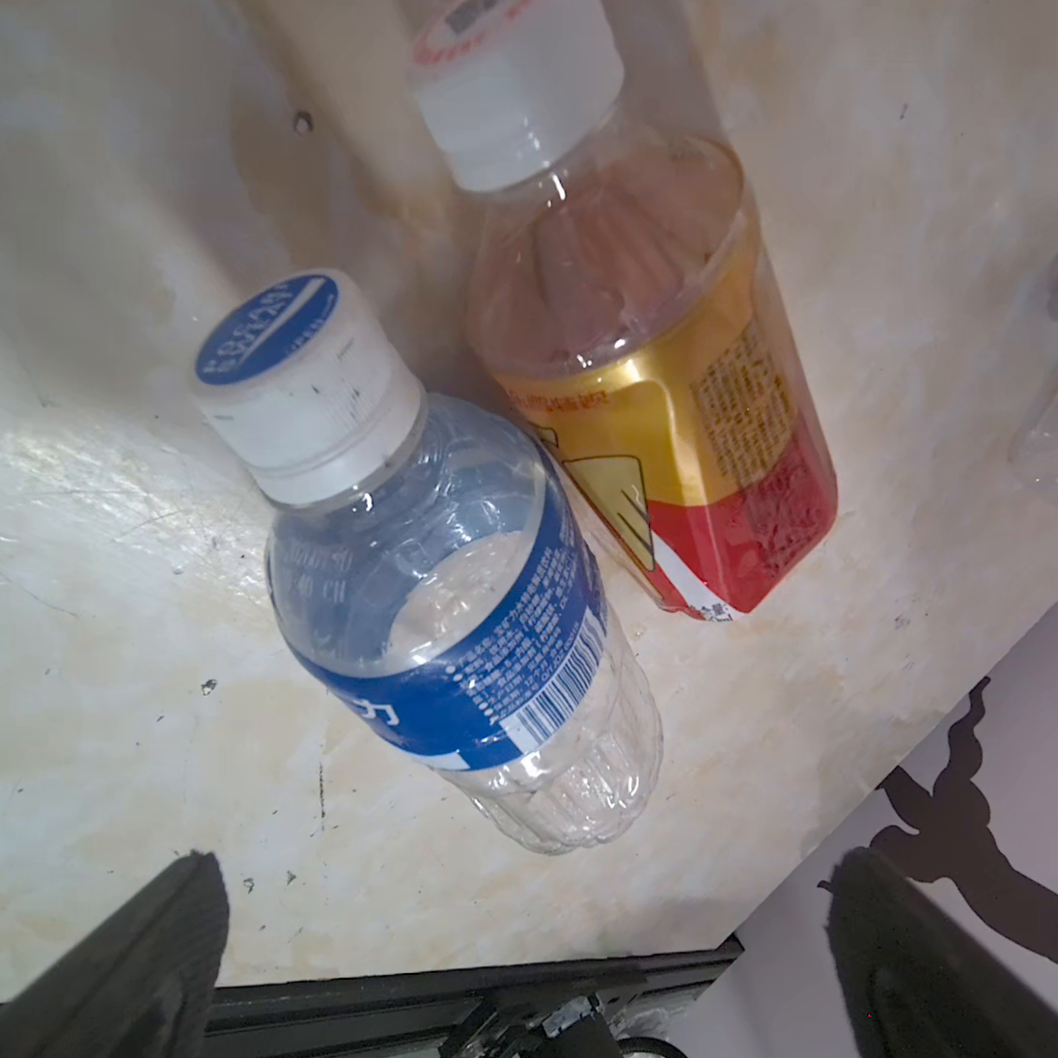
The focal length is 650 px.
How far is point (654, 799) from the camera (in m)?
0.352
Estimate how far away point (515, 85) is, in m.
0.088
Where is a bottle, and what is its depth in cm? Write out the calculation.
Pixel: (443, 612)
Edge pixels: (281, 632), (568, 505)
Apparent span = √((568 − 281)² + (632 − 505)²) = 314 px
True span ≈ 5.7 cm
Depth = focal length × true span / apparent span = 650 × 5.7 / 314 = 11.8 cm
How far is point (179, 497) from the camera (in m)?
0.138
